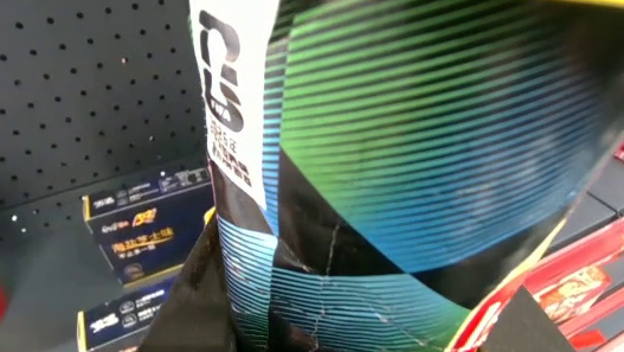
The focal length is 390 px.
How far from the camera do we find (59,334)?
34.8 centimetres

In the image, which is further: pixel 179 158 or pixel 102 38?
pixel 179 158

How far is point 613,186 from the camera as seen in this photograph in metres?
0.547

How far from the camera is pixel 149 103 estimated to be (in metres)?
0.401

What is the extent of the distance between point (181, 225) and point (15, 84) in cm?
18.9

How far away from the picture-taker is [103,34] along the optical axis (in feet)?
1.123

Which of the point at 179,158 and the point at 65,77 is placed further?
the point at 179,158

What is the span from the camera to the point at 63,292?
381 millimetres

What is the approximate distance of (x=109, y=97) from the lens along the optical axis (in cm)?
37.8

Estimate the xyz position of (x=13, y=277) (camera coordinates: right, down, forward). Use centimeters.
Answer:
(-31.5, 10.7, 39.0)

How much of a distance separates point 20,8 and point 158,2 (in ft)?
0.345

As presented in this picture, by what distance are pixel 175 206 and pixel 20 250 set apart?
216 mm

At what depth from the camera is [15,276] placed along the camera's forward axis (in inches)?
15.37

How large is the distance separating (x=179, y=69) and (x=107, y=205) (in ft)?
0.502

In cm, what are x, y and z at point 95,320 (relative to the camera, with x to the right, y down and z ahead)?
(-15.1, 10.1, 25.9)

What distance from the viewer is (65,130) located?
1.237ft

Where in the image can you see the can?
(420,179)
